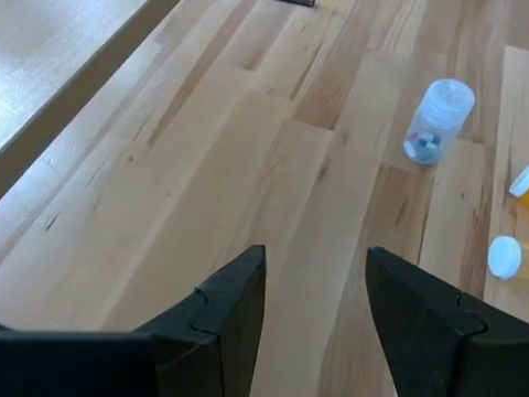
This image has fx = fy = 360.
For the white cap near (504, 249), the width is 2 cm.
